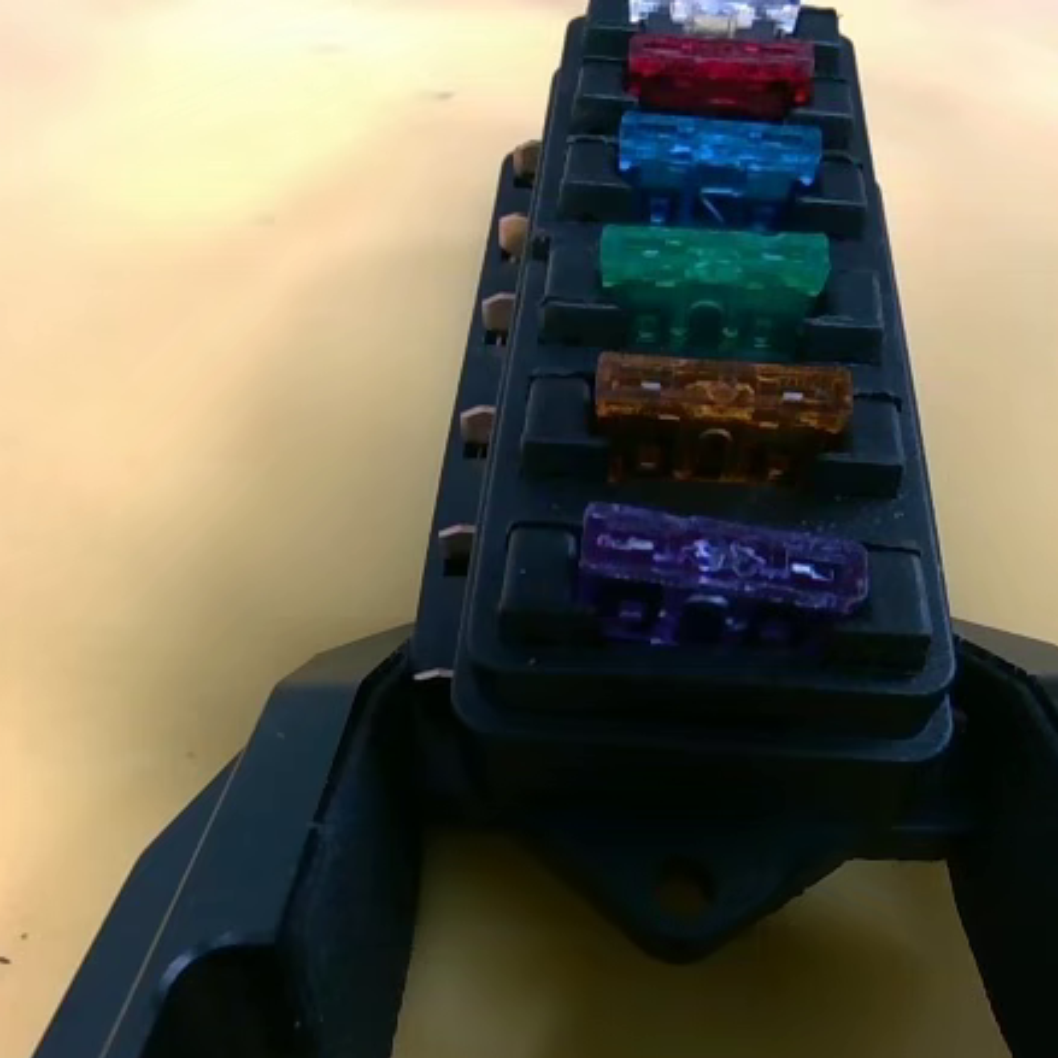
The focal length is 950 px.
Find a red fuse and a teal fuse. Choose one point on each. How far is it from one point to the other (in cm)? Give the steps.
Red fuse: pixel (676, 73), depth ≈ 11.1 cm
Teal fuse: pixel (704, 290), depth ≈ 9.2 cm
Offset in the image plane ≈ 3.1 cm
Depth offset = 11.1 − 9.2 = 1.9 cm
Total distance = √(offset in the image plane² + depth offset²) = √(3.1² + 1.9²) = 3.6 cm
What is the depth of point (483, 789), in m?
0.078
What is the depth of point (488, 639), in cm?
7.1
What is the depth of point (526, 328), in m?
0.095
